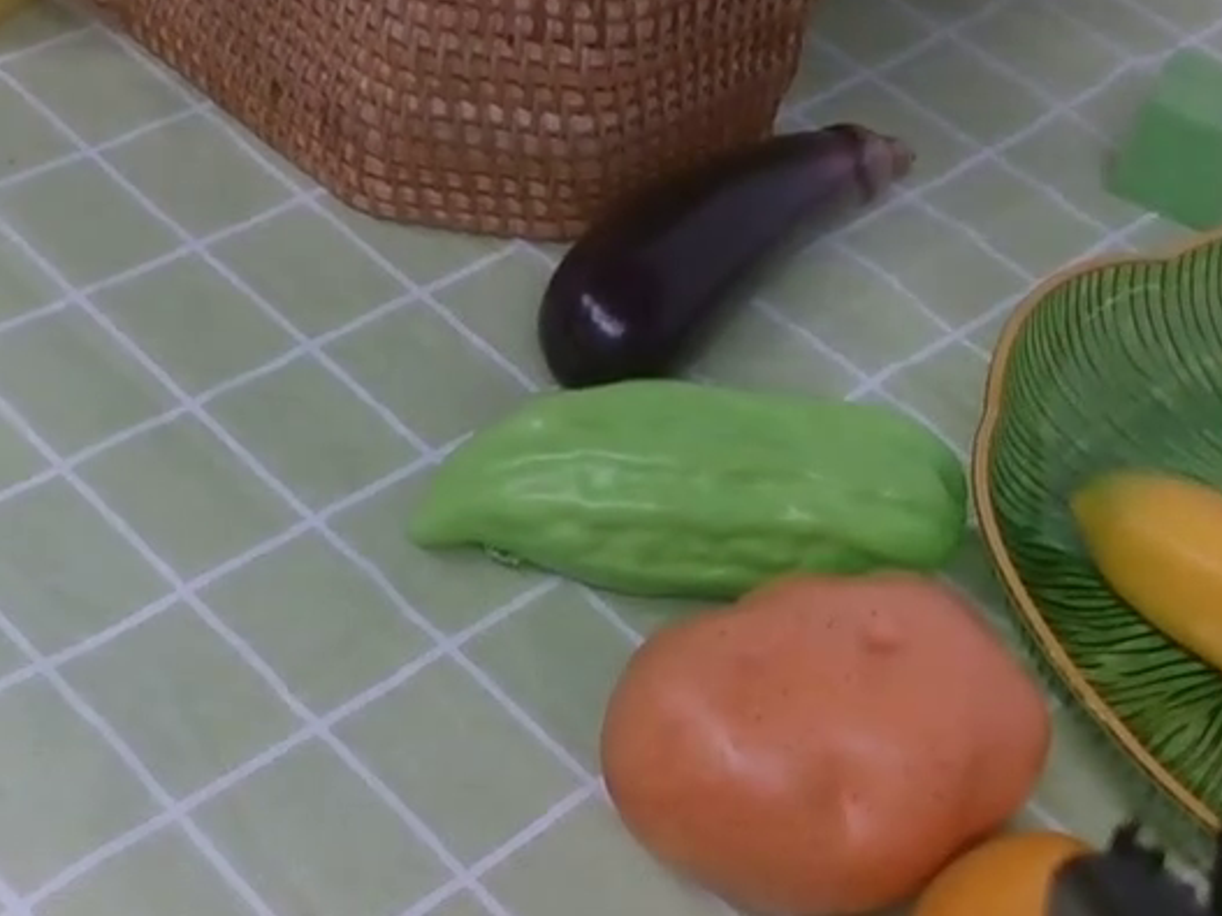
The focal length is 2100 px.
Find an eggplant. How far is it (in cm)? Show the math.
Location: (689, 237)
Edges: (660, 181), (753, 287)
Apparent size = √((753 − 660)² + (287 − 181)²) = 141 px
Actual size ≈ 3.7 cm
Depth = focal length × actual size / apparent size = 2100 × 3.7 / 141 = 55.1 cm
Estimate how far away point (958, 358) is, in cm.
57.8
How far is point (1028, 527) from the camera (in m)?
0.508
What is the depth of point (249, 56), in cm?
58.6
